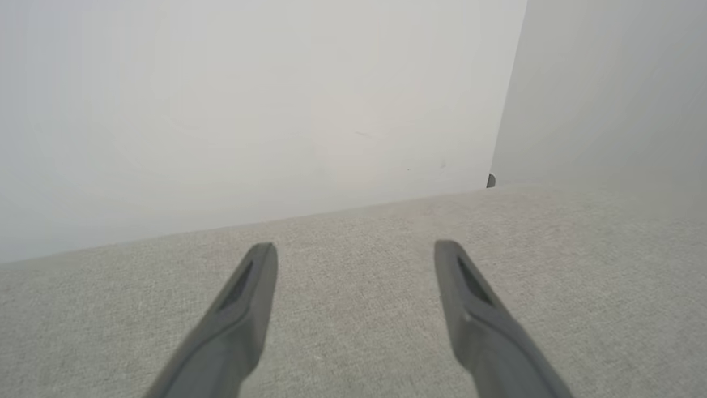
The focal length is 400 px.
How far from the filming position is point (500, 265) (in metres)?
0.294

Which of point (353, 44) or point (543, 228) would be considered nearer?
point (543, 228)

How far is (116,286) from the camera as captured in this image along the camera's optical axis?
0.911ft

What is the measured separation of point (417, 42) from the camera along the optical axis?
54.2cm

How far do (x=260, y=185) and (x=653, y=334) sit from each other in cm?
45.3

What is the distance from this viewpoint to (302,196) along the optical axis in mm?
585

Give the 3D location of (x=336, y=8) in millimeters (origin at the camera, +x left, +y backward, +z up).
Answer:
(20, -483, 237)

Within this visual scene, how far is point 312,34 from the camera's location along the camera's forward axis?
0.486 meters

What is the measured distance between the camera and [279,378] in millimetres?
207

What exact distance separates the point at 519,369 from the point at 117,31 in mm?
488

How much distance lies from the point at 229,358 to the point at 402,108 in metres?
0.539

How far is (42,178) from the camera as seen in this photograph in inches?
17.63

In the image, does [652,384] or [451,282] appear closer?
[451,282]

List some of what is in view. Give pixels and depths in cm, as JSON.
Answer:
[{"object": "plain pale wall", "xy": [169, 70], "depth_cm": 44.7}]

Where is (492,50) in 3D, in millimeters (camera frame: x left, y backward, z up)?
(-214, -594, 228)

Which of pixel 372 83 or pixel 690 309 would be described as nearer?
pixel 690 309

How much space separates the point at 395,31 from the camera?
20.58 inches

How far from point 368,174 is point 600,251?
13.91 inches
